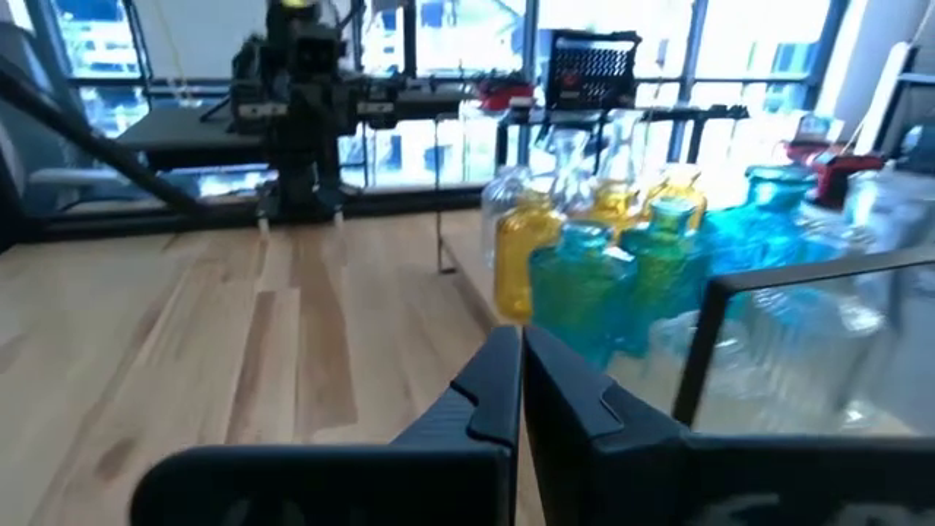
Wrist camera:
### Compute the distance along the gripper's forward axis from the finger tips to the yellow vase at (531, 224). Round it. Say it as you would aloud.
Twenty-five centimetres

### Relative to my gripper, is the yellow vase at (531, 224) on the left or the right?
Right

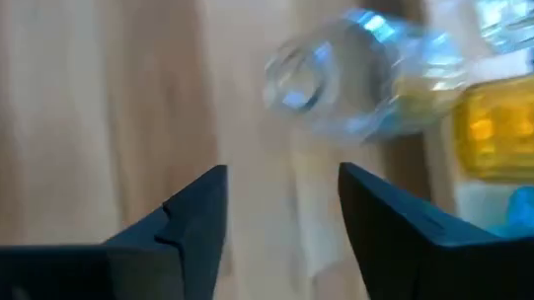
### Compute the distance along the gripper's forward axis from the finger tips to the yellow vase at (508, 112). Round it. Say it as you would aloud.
Six centimetres

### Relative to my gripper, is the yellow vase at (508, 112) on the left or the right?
Right

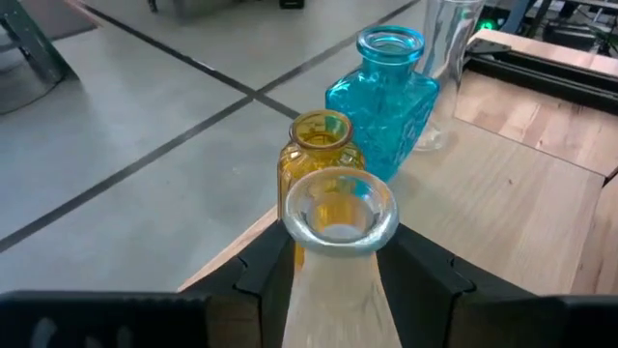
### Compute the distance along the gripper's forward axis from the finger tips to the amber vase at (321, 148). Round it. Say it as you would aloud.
Seven centimetres

